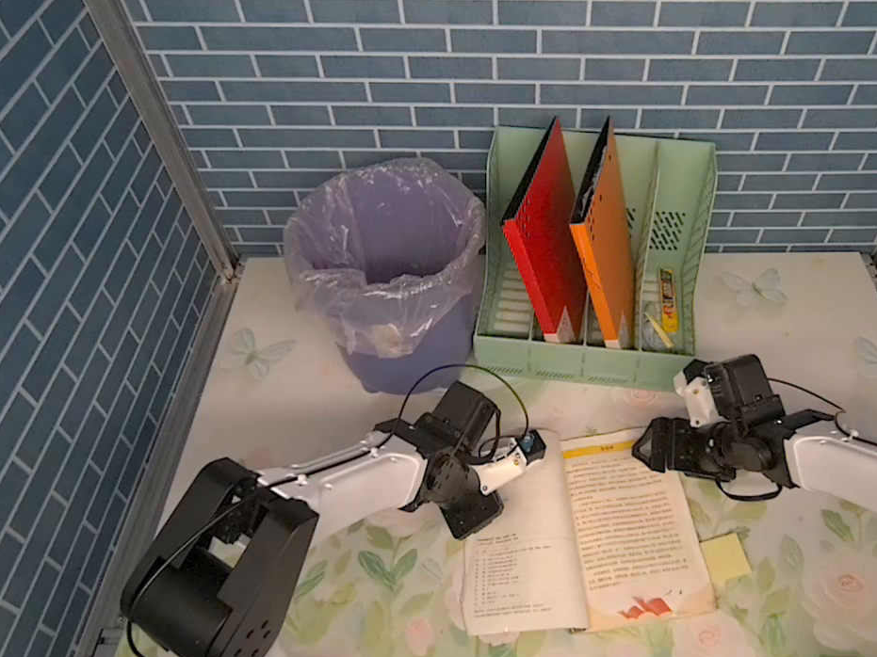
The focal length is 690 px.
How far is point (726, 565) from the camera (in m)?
0.875
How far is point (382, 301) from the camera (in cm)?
81.2
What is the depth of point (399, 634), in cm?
83.2
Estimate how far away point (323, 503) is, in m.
0.517
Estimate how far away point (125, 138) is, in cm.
98.0
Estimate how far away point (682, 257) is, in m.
1.181
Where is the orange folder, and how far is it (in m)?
(598, 219), 0.879 m
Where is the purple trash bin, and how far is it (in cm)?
(384, 258), 104.0 cm
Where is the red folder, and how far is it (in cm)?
(544, 230), 87.3 cm
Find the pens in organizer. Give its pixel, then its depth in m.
(669, 322), 1.128 m
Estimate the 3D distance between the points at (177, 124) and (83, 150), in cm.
19.5
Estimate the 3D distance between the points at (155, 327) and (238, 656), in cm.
72.9
